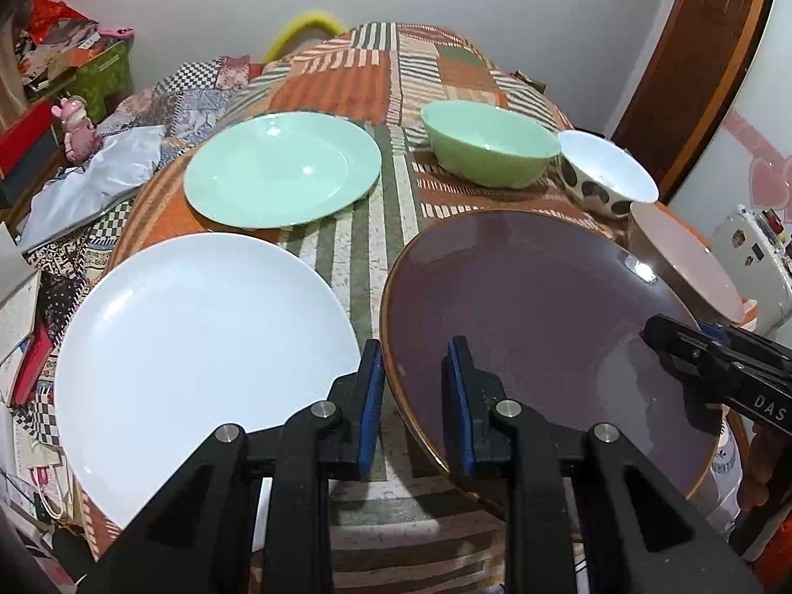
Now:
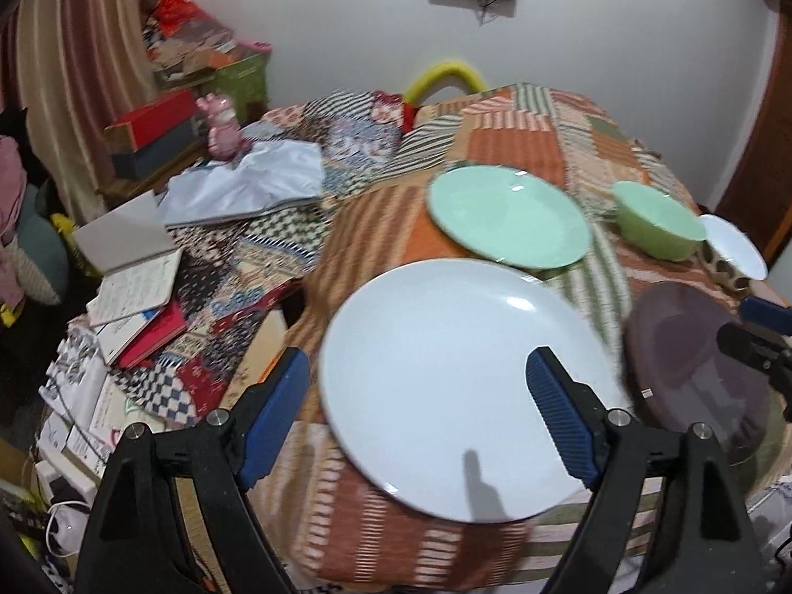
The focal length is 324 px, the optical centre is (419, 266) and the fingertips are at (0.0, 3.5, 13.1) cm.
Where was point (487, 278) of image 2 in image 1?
[210, 253]
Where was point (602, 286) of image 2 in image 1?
[379, 234]
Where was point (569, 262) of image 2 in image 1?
[338, 208]
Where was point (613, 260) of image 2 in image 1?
[411, 198]
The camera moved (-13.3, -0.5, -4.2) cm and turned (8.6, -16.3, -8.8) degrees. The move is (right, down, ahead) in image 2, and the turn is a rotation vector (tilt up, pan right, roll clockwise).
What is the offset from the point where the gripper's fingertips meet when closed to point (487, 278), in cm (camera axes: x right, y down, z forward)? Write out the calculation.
Same point in image 1: (210, 253)
Lens distortion: too large to triangulate
Depth by eye ≈ 25.3 cm
Right of the camera = (x − centre x) × depth ÷ focal length = (487 − 419) × 25.3 ÷ 324 = 5.3 cm
Down from the camera = (y − centre y) × depth ÷ focal length = (278 − 266) × 25.3 ÷ 324 = 0.9 cm
Offset = (right, down, depth) − fingertips = (5.3, 0.9, 25.3) − (0.0, 3.5, 13.1) = (5.3, -2.6, 12.2) cm
Would closing now pinch that exact spot? no
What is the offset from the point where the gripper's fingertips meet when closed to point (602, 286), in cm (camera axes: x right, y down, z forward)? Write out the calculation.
Same point in image 1: (379, 234)
Lens distortion: too large to triangulate
Depth by eye ≈ 26.7 cm
Right of the camera ≈ 17.1 cm
Down from the camera ≈ 1.9 cm
Offset = (right, down, depth) − fingertips = (17.1, 1.9, 26.7) − (0.0, 3.5, 13.1) = (17.1, -1.6, 13.6) cm
Would closing now pinch that exact spot? no
